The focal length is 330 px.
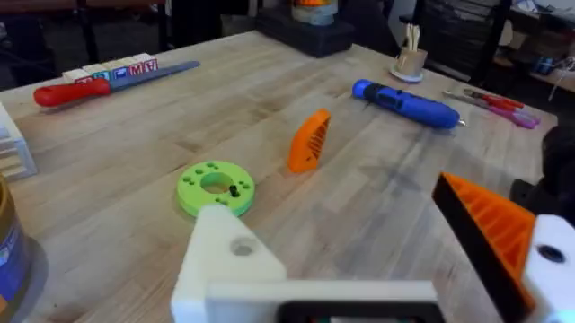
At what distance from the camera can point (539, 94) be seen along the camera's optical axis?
1.421 metres

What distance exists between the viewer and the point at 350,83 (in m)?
0.731

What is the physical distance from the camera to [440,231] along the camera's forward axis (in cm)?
40.8

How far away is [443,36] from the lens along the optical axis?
56.80 inches

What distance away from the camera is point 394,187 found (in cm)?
46.3

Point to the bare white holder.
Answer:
(228, 256)

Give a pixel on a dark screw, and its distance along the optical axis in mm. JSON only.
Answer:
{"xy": [235, 190], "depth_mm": 376}

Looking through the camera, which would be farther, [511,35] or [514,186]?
[511,35]

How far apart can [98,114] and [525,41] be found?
167.4 centimetres

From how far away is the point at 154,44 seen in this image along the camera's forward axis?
8.524ft

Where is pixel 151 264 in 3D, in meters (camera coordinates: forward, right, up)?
(0.311, -0.127, -0.095)

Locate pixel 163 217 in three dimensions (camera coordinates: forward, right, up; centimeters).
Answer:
(35.7, -13.3, -5.8)

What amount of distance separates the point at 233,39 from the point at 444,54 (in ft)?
3.493

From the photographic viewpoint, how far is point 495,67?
149.3 cm

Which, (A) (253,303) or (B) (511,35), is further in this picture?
(B) (511,35)

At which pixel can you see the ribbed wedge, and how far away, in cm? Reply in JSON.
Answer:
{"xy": [309, 142], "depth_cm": 42.6}

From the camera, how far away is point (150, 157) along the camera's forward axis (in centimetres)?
43.3

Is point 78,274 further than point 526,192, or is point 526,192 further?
point 526,192

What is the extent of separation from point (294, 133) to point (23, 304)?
38.8 cm

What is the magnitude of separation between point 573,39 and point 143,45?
262.5 cm
